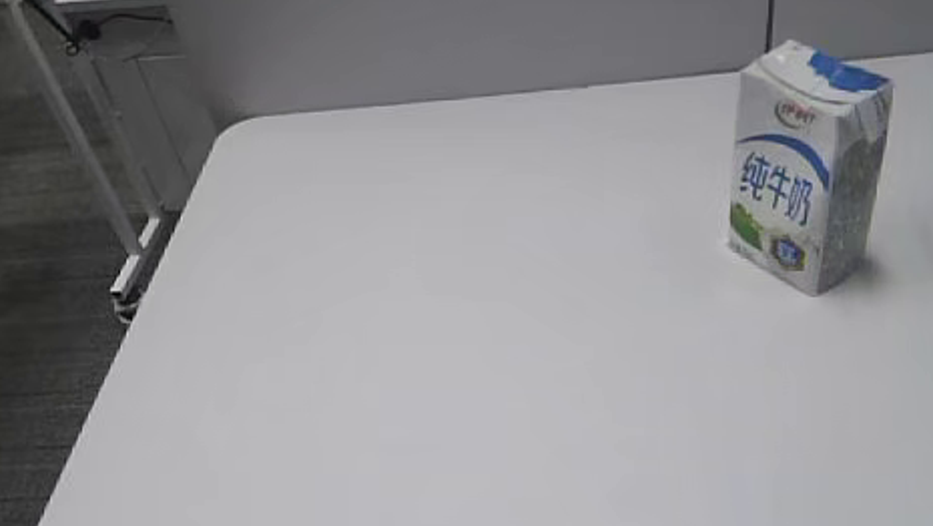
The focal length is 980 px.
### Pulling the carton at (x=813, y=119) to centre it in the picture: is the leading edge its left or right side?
left

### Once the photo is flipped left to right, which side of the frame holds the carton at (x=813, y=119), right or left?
left

